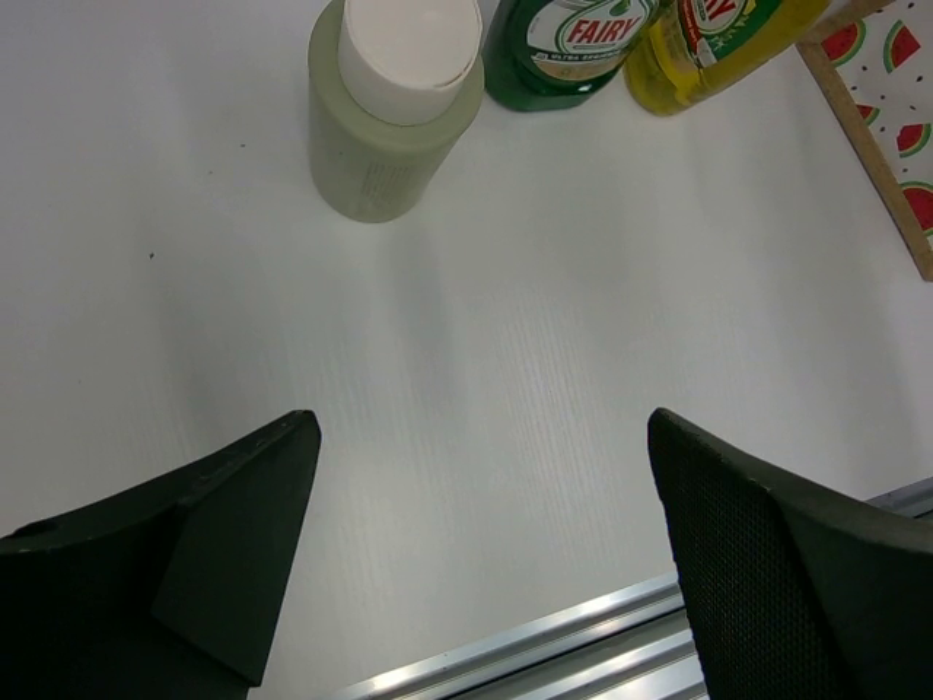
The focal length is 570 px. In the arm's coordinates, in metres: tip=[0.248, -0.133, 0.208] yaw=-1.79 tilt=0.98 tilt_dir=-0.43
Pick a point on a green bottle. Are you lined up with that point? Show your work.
Green bottle: at (551, 51)
Where the gripper would land if lowered vertically: (386, 408)
Gap right in the image ~ 0.076 m
Gap up in the image ~ 0.188 m
Image right, in the arm's axes = (cos(yaw), sin(yaw)) = (cos(-1.79), sin(-1.79)) = (-0.217, -0.976)
Image up, in the arm's axes = (-sin(yaw), cos(yaw)) = (0.976, -0.217)
Move = gap right * image right + gap up * image up = 0.076 * (-0.217, -0.976) + 0.188 * (0.976, -0.217) = (0.167, -0.115) m
Target = tip + move = (0.248, -0.133) + (0.167, -0.115) = (0.415, -0.248) m
Length of the move = sqrt(0.167**2 + (-0.115)**2) = 0.203 m
Lined up (within 0.02 m)? 0.203 >= 0.02, so no
